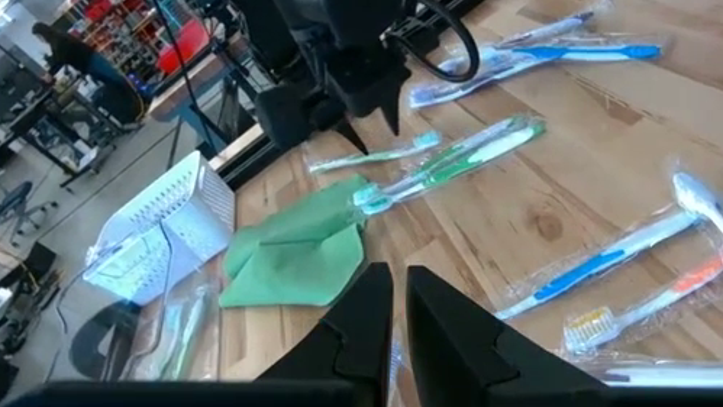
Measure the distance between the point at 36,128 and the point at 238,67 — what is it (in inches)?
178.52

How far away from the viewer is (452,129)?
0.494m

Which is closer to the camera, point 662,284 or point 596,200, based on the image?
point 662,284

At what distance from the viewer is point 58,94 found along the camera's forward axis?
501.7 centimetres

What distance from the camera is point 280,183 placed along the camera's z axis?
651 mm

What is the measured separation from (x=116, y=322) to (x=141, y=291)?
49mm

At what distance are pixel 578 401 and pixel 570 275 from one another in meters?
0.289

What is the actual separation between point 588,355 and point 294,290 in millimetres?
263

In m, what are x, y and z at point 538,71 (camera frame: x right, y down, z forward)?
(0.178, -0.133, 0.475)

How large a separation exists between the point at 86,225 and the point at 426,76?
4498 millimetres

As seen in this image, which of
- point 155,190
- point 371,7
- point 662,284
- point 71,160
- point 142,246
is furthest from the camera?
point 71,160

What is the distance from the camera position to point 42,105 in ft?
16.183

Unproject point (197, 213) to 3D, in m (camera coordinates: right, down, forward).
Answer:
(-0.200, 0.013, 0.571)

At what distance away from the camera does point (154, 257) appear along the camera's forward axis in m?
0.583

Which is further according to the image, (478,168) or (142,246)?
(142,246)

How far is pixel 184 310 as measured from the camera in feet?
1.803

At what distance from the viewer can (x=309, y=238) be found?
492 mm

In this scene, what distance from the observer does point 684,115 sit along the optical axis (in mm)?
336

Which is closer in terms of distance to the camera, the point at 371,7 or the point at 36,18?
the point at 371,7

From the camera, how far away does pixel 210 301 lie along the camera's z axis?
21.35 inches

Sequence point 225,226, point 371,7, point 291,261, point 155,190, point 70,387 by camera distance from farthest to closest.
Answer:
point 155,190, point 225,226, point 291,261, point 371,7, point 70,387

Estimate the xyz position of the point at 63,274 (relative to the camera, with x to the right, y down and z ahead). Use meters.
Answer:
(-2.383, 0.568, 3.686)

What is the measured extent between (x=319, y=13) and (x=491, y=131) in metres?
0.206
